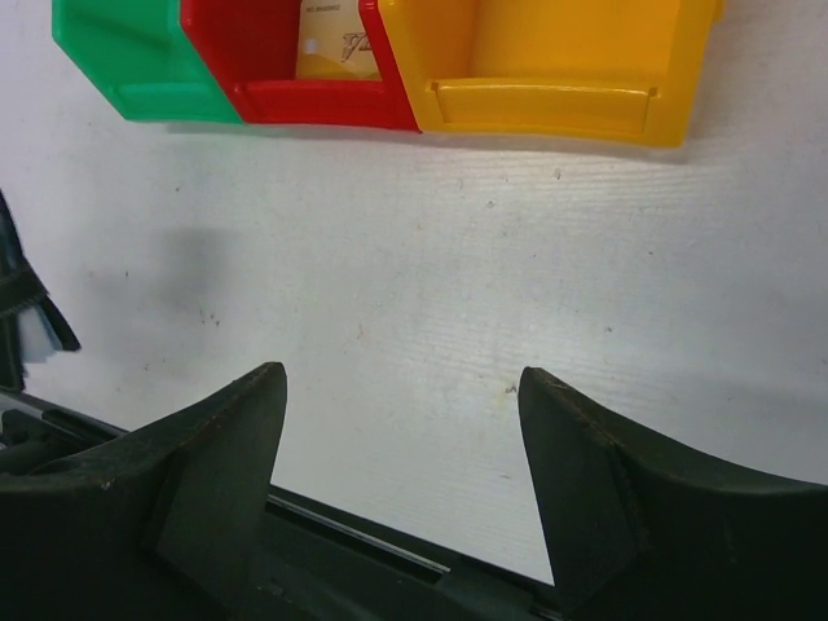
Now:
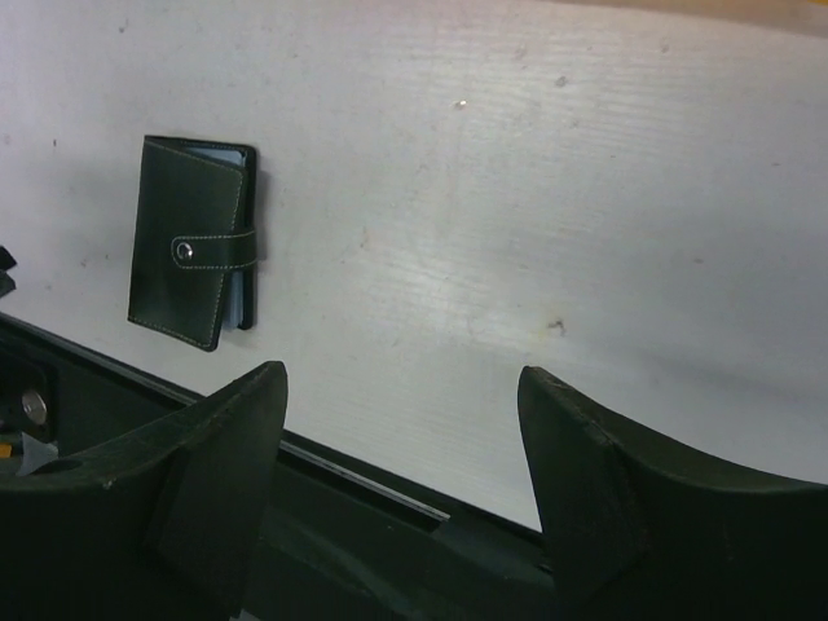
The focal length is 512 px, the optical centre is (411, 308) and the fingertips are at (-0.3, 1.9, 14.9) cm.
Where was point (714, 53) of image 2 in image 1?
[592, 177]
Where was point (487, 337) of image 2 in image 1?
[459, 404]
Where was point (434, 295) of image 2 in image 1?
[416, 373]
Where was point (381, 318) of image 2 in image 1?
[377, 395]
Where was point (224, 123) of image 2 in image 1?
[252, 252]
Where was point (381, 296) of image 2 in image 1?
[375, 377]
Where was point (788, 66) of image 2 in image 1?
[643, 184]
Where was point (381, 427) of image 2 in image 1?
[384, 489]
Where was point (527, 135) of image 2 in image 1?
[471, 244]
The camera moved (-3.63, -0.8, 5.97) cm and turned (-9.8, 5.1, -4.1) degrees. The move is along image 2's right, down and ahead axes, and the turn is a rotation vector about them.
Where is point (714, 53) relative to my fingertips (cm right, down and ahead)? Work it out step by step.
Match in image 1: (592, 177)
Lens distortion: small
With the camera's turn undone = (592, 177) rotated by (9.8, -5.1, 4.1) degrees = (563, 96)
Disparity in x = 563 - 714 = -151 px
Pixels from centre = 563 - 411 = 152 px
Depth = (focal length * move right - pixels from centre * move ahead) / disparity = (512 * (-3.63) - 152 * 5.97) / (-151) = (-1858.56 - 907.44) / (-151) = -2766 / (-151) = 18.3 cm
Right of the camera ~ 11.0 cm
Down from the camera ~ -9.3 cm
Offset = (right, down, depth) - fingertips = (11.0, -9.3, 18.3) - (-0.3, 1.9, 14.9) = (11.3, -11.2, 3.4) cm
Between the fingers? no
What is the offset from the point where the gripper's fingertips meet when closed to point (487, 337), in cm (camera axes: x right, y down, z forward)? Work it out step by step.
Match in image 1: (459, 404)
Lens distortion: small
With the camera's turn undone = (459, 404) rotated by (9.8, -5.1, 4.1) degrees = (409, 317)
Disparity in x = 409 - 487 = -78 px
Pixels from centre = 409 - 411 = -2 px
Depth = (focal length * move right - pixels from centre * move ahead) / disparity = (512 * (-3.63) - (-2) * 5.97) / (-78) = (-1858.56 - (-11.94)) / (-78) = -1846.62 / (-78) = 23.7 cm
Right of the camera = (x - centre x) * depth / focal length = (487 - 411) * 23.7 / 512 = 3.5 cm
Down from the camera = (y - centre y) * depth / focal length = (337 - 308) * 23.7 / 512 = 1.3 cm
Offset = (right, down, depth) - fingertips = (3.5, 1.3, 23.7) - (-0.3, 1.9, 14.9) = (3.8, -0.6, 8.8) cm
Between the fingers? no
